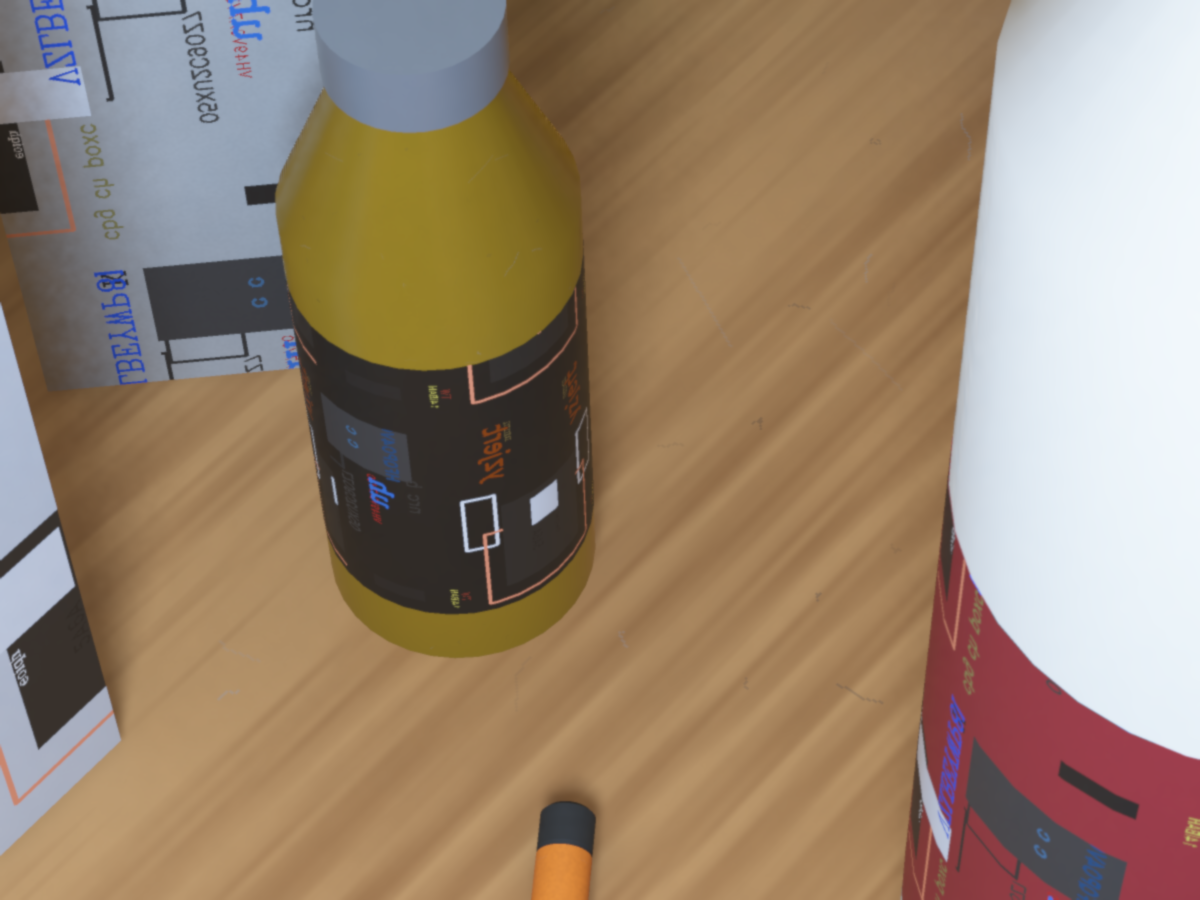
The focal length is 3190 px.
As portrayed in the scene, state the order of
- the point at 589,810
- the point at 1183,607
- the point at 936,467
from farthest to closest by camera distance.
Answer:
1. the point at 936,467
2. the point at 589,810
3. the point at 1183,607

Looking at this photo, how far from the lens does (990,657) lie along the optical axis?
1.386 feet

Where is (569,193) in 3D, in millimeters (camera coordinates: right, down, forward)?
(-5, -42, 524)

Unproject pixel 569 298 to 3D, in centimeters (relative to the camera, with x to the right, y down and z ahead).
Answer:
(-0.5, -2.5, 53.4)

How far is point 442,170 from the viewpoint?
501mm

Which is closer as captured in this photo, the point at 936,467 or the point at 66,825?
the point at 66,825

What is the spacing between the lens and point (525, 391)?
0.539 m

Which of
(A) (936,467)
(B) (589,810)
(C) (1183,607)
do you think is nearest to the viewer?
(C) (1183,607)

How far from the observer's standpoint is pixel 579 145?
2.205ft

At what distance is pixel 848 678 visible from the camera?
0.593m

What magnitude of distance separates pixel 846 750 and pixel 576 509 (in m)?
0.066

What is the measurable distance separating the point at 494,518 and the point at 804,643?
0.232 ft

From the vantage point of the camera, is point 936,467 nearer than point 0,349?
No

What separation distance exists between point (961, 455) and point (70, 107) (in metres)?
0.221

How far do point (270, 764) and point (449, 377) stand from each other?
0.097 meters

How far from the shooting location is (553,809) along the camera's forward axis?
567 millimetres

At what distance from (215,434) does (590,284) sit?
0.083 meters

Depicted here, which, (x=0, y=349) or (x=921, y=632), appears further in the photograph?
(x=921, y=632)

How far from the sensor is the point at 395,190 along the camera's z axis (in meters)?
0.503

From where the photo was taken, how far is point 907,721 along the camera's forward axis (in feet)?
1.926

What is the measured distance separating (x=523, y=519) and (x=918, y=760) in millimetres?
109

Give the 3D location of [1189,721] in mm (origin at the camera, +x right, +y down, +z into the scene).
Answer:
(73, 34, 397)

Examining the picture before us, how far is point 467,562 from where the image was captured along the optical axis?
57.2cm
